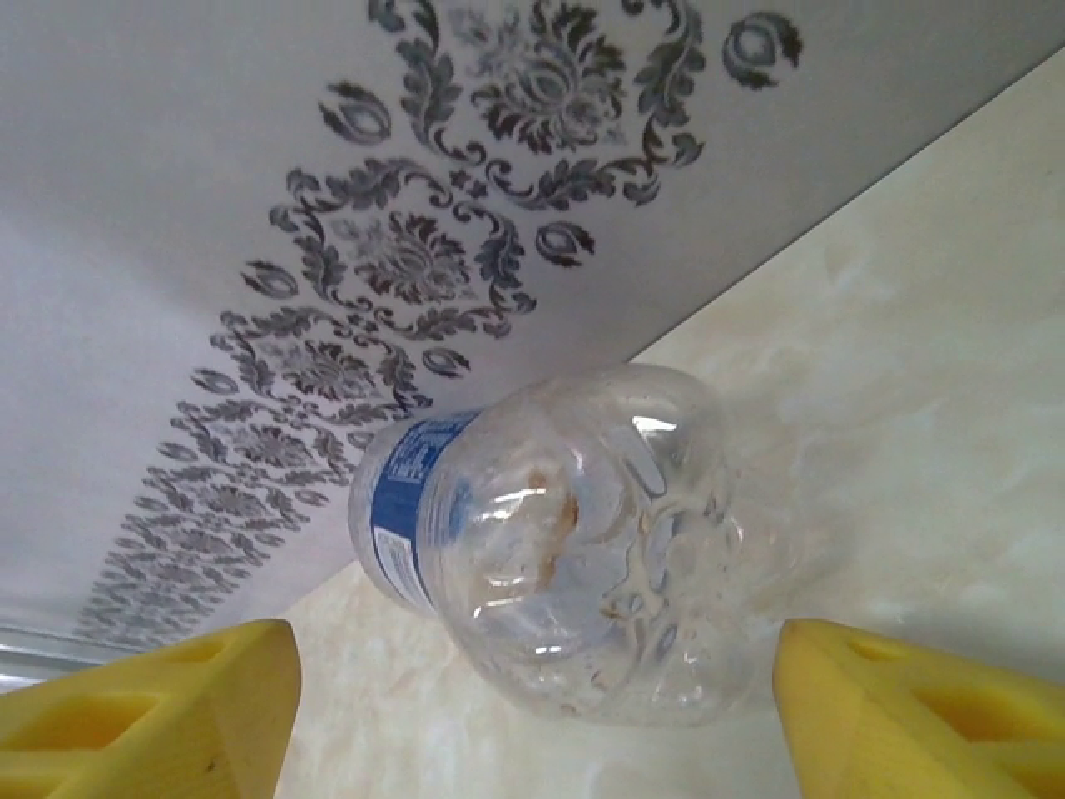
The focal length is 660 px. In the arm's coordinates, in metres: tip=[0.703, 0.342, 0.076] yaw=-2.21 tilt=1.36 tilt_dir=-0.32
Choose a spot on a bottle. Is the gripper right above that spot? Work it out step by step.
Bottle: at (556, 523)
Going straight down, the gripper lands at: (781, 717)
Gap right in the image ≈ 0.004 m
Gap up in the image ≈ 0.020 m
Image right, in the arm's axes = (cos(yaw), sin(yaw)) = (cos(-2.21), sin(-2.21)) = (-0.597, -0.803)
Image up, in the arm's axes = (-sin(yaw), cos(yaw)) = (0.803, -0.597)
Move = gap right × image right + gap up × image up = 0.004 × (-0.597, -0.803) + 0.020 × (0.803, -0.597) = (0.014, -0.015) m
New position = tip + move = (0.703, 0.342) + (0.014, -0.015) = (0.717, 0.327) m
Distance to move = √(0.014² + (-0.015)²) = 0.021 m
Lined up (within 0.02 m)? 0.021 ≥ 0.02, so no
